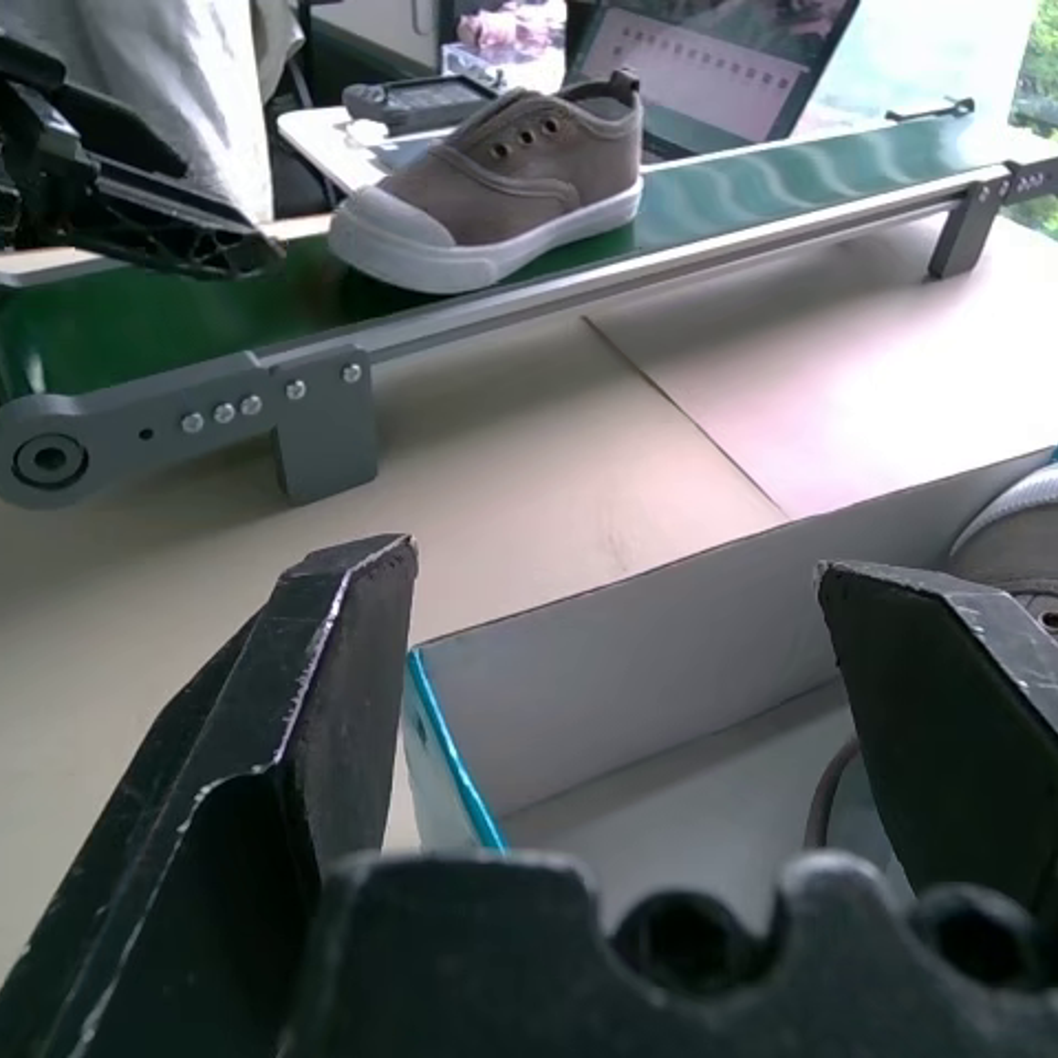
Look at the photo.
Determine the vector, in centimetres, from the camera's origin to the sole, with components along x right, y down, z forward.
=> (-6.7, -11.1, 35.8)
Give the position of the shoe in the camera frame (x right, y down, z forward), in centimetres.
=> (-1.0, -15.7, 38.6)
